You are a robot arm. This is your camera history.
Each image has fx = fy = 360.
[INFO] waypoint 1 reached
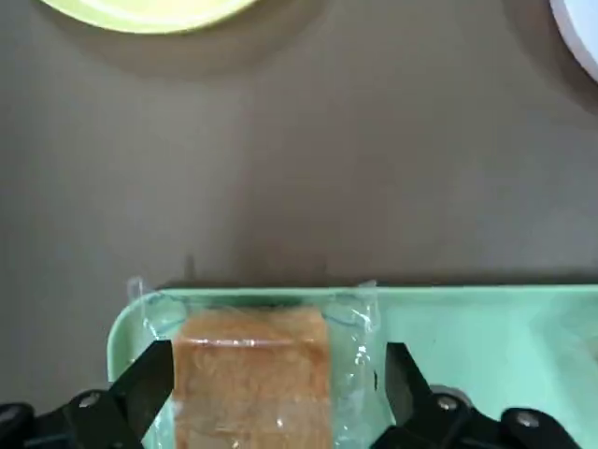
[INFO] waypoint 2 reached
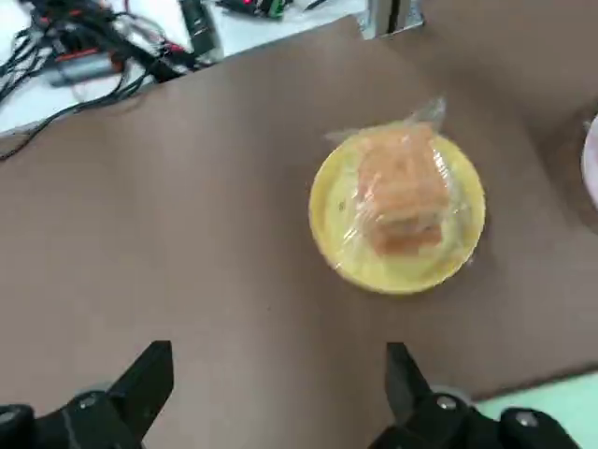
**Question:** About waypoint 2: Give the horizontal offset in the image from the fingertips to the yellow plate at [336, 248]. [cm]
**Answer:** right by 4.4 centimeters

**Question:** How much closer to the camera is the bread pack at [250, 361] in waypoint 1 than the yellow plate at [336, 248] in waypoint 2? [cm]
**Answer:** 24.7 centimeters

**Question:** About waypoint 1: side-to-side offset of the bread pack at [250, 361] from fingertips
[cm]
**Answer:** left by 1.4 centimeters

